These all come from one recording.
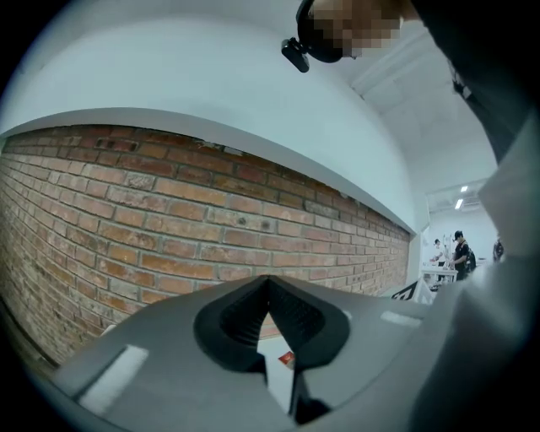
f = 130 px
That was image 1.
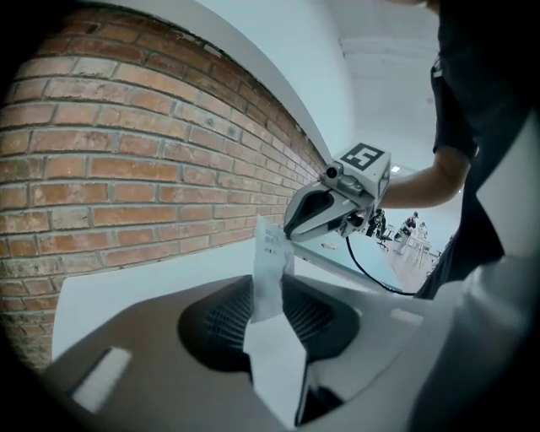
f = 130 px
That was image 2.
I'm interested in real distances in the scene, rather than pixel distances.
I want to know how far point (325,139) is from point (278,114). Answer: about 39.4cm
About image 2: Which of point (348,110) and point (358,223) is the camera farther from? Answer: point (348,110)
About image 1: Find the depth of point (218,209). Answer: about 38.8cm
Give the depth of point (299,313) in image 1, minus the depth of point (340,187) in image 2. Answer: -10.9cm
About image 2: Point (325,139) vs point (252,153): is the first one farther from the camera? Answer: yep
